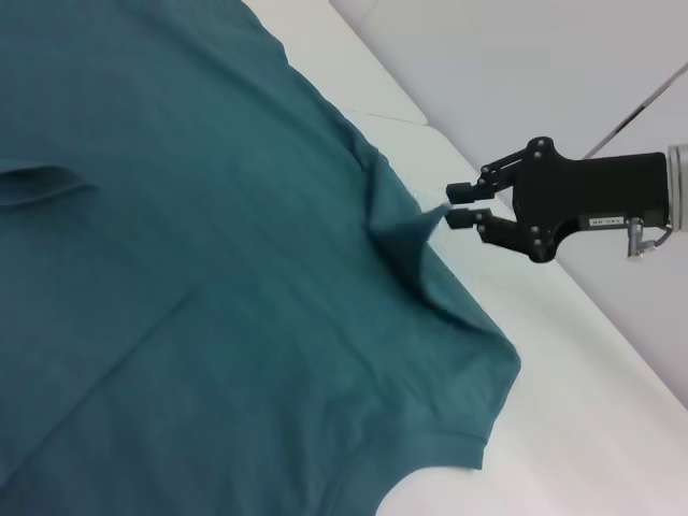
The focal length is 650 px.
how far is it pixel (473, 271) to the table at (398, 117)
[m] Number only.
0.272
Which has more distance from the camera: pixel (212, 174) or pixel (635, 122)?
pixel (635, 122)
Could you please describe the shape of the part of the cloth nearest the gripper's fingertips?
A raised, pointed fold.
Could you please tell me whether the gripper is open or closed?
It looks slightly open.
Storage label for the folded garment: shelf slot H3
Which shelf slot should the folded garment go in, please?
The folded garment should go in shelf slot H3.
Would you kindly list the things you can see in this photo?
Teal fabric, black gripper, white surface, thin dark rod or cable.
Which is more close to camera, pixel (277, 355) or the table at (398, 117)?
pixel (277, 355)
